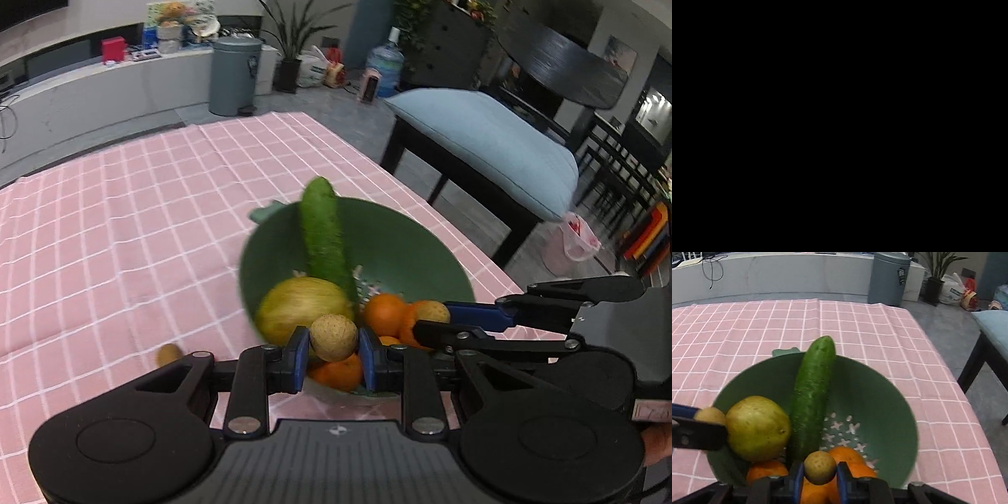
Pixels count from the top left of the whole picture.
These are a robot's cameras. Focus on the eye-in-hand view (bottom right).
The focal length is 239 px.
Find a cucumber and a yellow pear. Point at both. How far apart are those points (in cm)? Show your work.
Cucumber: at (813, 401), depth: about 23.5 cm
Yellow pear: at (758, 429), depth: about 19.8 cm
Gap in the image plane: about 5.3 cm
Depth gap = 23.5 - 19.8 = 3.7 cm
Straight-line distance = sqrt(gap in the image plane^2 + depth gap^2) = sqrt(5.3^2 + 3.7^2) = 6.5 cm
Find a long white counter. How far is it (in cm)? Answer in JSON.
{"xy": [761, 274], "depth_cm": 144.5}
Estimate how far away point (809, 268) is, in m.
1.443
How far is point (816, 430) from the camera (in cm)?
23.8
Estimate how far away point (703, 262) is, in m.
1.303
